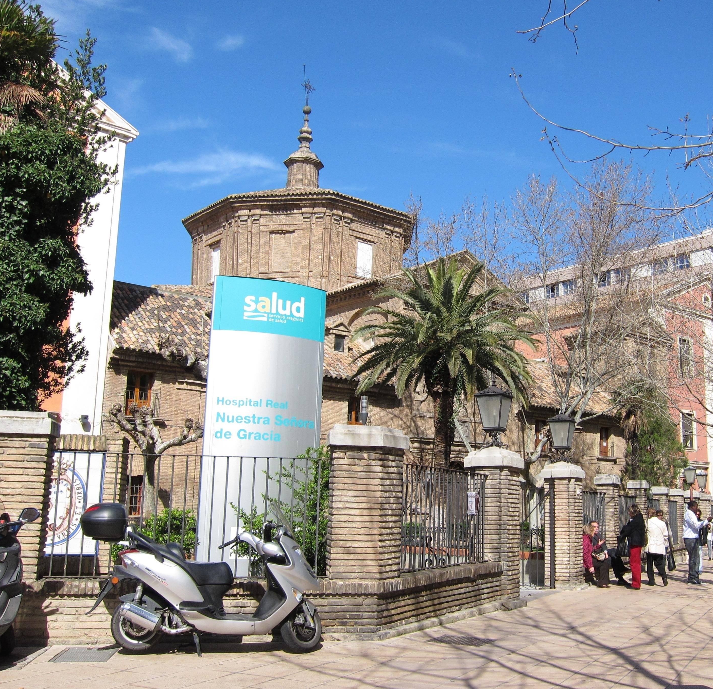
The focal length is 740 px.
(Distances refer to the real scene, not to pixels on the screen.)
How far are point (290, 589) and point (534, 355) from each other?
37.6 meters

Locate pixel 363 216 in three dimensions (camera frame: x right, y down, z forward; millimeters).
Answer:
(345, -6678, 38749)

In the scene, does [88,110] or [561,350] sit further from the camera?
[561,350]

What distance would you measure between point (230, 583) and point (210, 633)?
47 centimetres

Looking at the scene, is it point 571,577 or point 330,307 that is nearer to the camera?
point 571,577

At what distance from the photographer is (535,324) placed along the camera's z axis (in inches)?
1246

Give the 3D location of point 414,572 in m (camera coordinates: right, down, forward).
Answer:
(0.68, 2.68, 8.72)

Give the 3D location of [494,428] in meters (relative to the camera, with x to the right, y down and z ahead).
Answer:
(2.10, 1.28, 11.25)

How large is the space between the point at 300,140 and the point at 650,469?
26.2m

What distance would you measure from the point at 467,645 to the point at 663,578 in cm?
937

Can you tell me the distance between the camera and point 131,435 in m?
21.8

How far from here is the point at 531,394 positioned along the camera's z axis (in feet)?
111

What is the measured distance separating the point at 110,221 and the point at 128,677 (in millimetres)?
18614

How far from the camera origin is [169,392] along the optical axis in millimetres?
23138

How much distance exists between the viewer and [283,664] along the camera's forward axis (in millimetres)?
6641

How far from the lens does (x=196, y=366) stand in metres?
23.4

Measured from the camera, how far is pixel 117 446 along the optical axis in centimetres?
2004

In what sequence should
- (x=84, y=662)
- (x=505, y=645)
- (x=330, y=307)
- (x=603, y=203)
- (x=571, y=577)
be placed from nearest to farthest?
(x=84, y=662), (x=505, y=645), (x=571, y=577), (x=603, y=203), (x=330, y=307)

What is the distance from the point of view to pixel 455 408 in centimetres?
2805

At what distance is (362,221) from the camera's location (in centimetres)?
3875

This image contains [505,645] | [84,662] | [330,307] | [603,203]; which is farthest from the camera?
[330,307]

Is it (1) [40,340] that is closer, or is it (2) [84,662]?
(2) [84,662]

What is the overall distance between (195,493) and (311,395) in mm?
12758
